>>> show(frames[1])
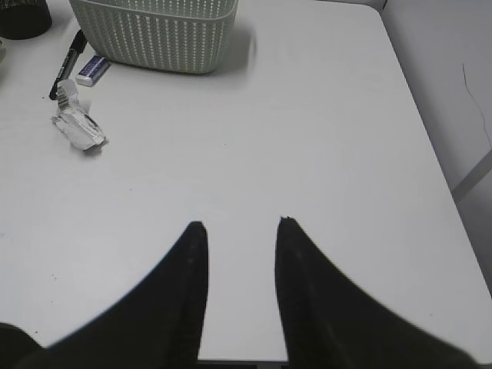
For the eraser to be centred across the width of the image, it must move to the right.
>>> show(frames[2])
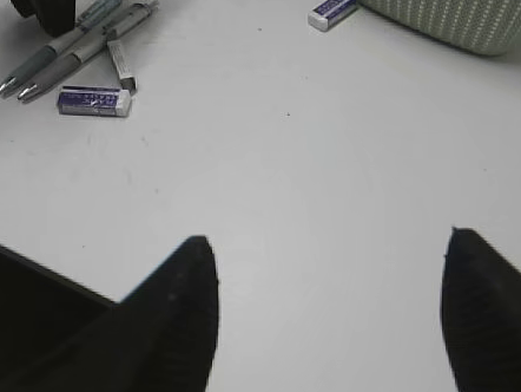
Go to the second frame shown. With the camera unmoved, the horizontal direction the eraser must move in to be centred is left.
